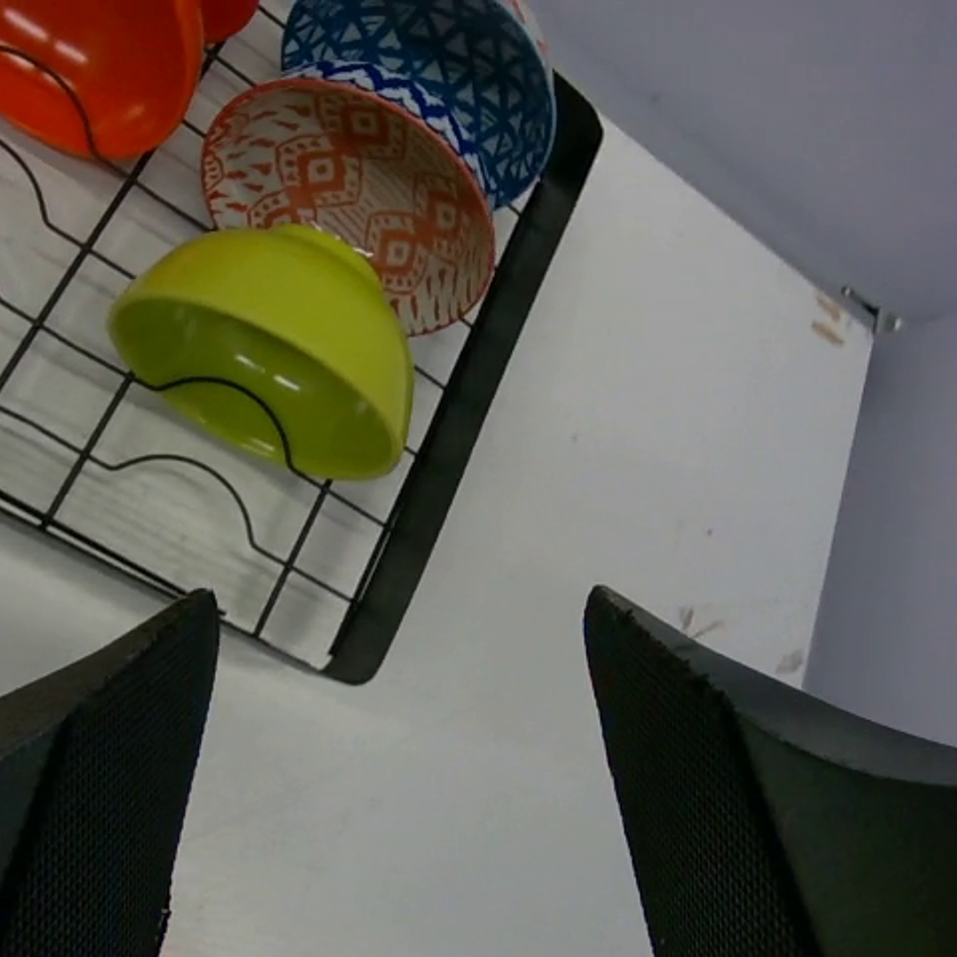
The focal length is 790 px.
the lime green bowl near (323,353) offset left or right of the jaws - Left 2.4 cm.
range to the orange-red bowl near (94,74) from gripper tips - 23.7 cm.
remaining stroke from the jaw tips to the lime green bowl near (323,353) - 9.7 cm.
